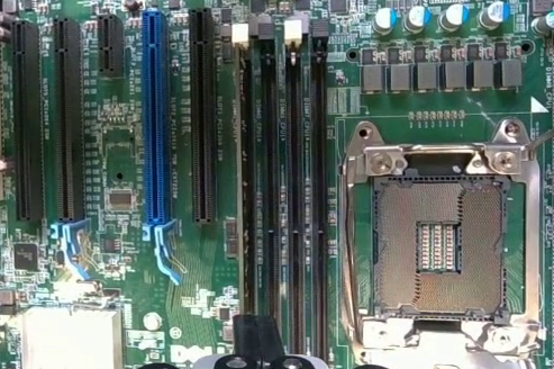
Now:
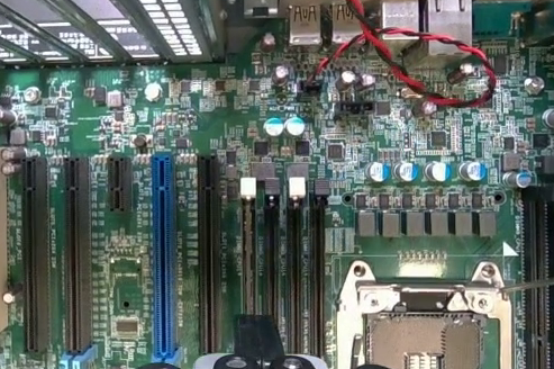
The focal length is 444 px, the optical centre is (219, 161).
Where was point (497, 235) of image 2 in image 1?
[523, 89]
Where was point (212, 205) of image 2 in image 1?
[205, 63]
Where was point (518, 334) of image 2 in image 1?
[548, 200]
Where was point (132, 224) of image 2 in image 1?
[124, 91]
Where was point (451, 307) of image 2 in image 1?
[469, 170]
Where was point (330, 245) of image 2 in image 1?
[334, 106]
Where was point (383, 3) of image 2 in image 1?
out of view
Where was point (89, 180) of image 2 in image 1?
[80, 47]
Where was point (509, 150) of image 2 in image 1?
out of view
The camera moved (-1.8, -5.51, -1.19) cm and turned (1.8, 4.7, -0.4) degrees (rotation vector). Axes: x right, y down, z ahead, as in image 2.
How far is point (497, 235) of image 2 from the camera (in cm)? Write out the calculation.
Same point in image 1: (523, 89)
Lens distortion: small
With the camera's turn undone = (523, 89) rotated by (-1.8, -4.7, 0.4) degrees = (471, 108)
Parallax in y = 108 - 235 = -127 px
Pixels from centre = 108 - 161 = -53 px
Depth = (focal length × move down - pixels from centre × move ahead) / parallax = (444 × (-5.51) - (-53) × (-1.19)) / (-127) = (-2446.44 - 63.07) / (-127) = -2509.51 / (-127) = 19.8 cm
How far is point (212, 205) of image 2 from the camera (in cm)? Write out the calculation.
Same point in image 1: (205, 63)
Lens distortion: small
With the camera's turn undone = (205, 63) rotated by (-1.8, -4.7, 0.4) degrees = (169, 77)
Parallax in y = 77 - 205 = -128 px
Pixels from centre = 77 - 161 = -84 px
Depth = (focal length × move down - pixels from centre × move ahead) / parallax = (444 × (-5.51) - (-84) × (-1.19)) / (-128) = (-2446.44 - 99.96) / (-128) = -2546.4 / (-128) = 19.9 cm
